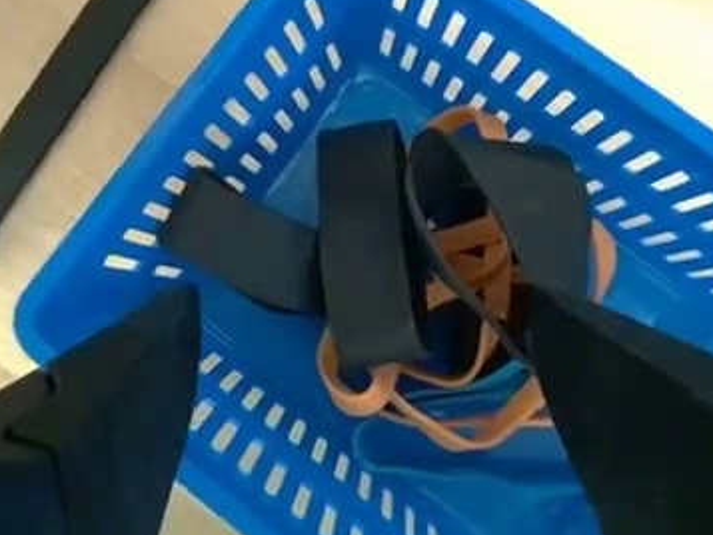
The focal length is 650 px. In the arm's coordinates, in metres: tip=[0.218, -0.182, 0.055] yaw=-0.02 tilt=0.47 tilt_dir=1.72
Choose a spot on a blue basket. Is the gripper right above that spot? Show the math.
Blue basket: at (274, 108)
Spot straight below the gripper: (374, 306)
Error right in the picture ≈ -0.024 m
Error up in the picture ≈ 0.047 m
Picture right, in the arm's axes = (cos(yaw), sin(yaw)) = (cos(-0.02), sin(-0.02)) = (1.000, -0.020)
Picture up, in the arm's axes = (-sin(yaw), cos(yaw)) = (0.020, 1.000)
Move = error right × picture right + error up × picture up = -0.024 × (1.000, -0.020) + 0.047 × (0.020, 1.000) = (-0.023, 0.047) m
New position = tip + move = (0.218, -0.182) + (-0.023, 0.047) = (0.195, -0.135) m
Length of the move = √((-0.023)² + 0.047²) = 0.052 m
Lined up (within 0.02 m)? 0.052 ≥ 0.02, so no
